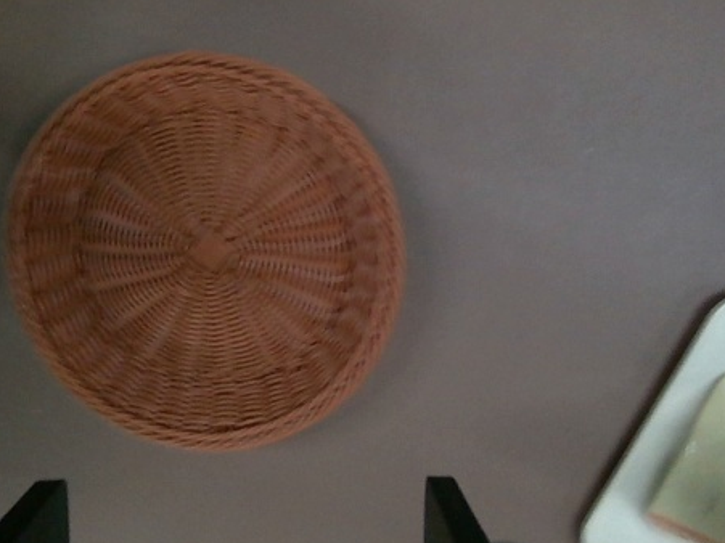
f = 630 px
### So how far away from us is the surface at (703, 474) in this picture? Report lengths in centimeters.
Estimated at 52.7cm.

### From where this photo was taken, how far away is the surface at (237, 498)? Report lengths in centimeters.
It's roughly 54.3cm from the lens.

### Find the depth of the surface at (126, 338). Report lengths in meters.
About 0.503m from the camera.

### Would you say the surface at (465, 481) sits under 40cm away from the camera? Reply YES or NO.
NO

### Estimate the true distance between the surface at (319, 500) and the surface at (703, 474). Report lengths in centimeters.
They're about 31.6cm apart.

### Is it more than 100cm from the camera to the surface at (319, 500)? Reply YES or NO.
NO

